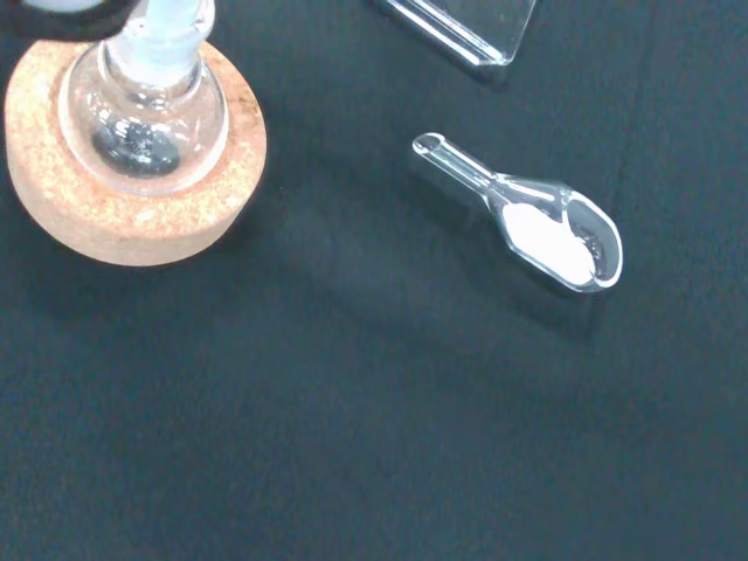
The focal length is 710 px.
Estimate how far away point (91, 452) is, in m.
0.219
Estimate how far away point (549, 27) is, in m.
0.366
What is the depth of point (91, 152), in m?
0.215
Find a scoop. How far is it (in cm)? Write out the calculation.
Position in the image: (549, 222)
Endpoints: (415, 139), (621, 270)
Size in pixels = sqrt((621 - 415)**2 + (270 - 139)**2) = 244 px
Physical size ~ 10.7 cm
Distance = focal length * physical size / size in pixels = 710 * 10.7 / 244 = 31.1 cm
